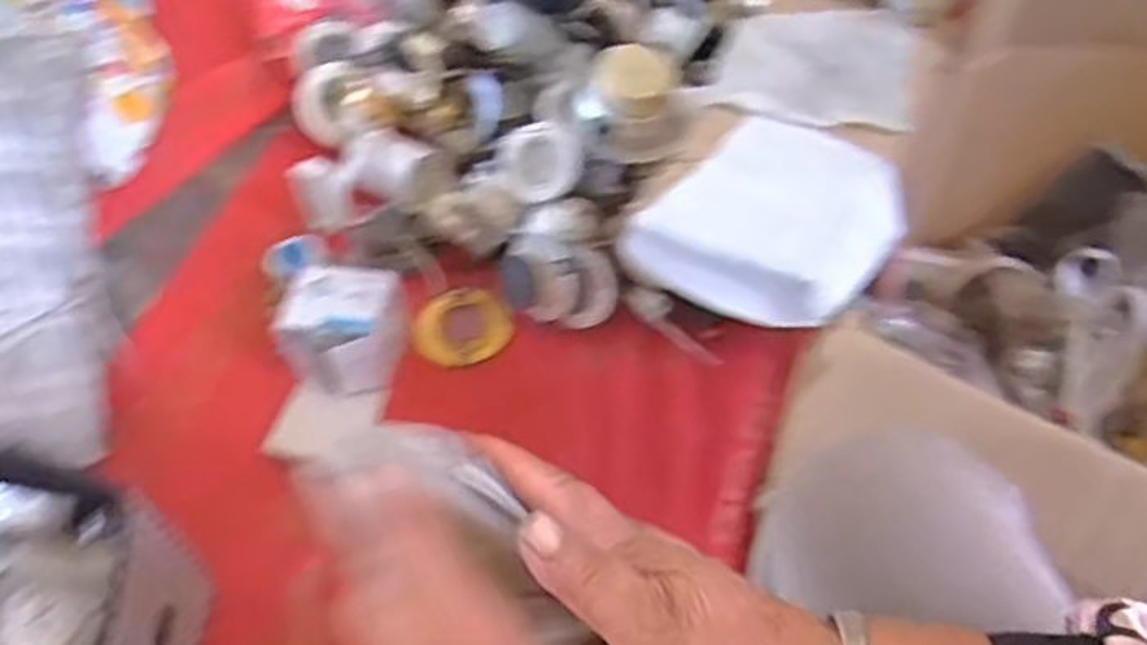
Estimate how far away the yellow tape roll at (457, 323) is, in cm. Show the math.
Edges: (412, 328), (514, 328)
Physical size: about 11.2 cm
Size in pixels = 514 - 412 = 102 px
Focal length: about 990 px
Depth = focal length * physical size / size in pixels = 990 * 11.2 / 102 = 108.7 cm
